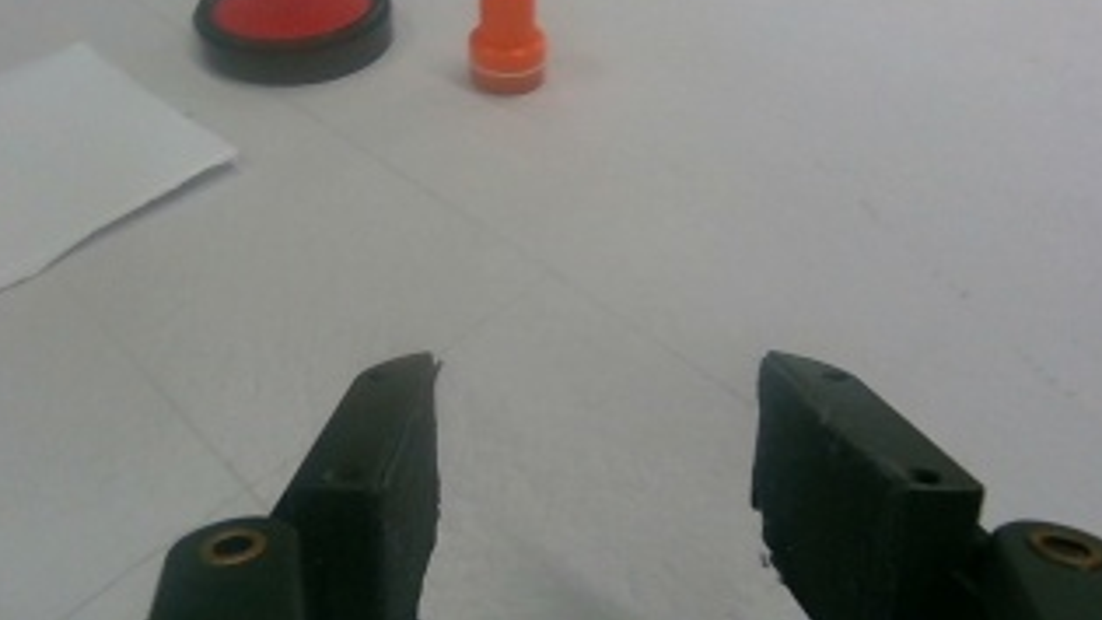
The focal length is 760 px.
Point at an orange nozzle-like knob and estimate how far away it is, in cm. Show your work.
Position in the image: (509, 43)
Edge pixels: (481, 26), (537, 26)
Size in the image = 537 − 481 = 56 px
True size ≈ 1.8 cm
Depth = focal length × true size / size in the image = 760 × 1.8 / 56 = 24.4 cm
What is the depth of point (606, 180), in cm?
22.4
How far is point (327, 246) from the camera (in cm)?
20.4
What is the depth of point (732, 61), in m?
0.27
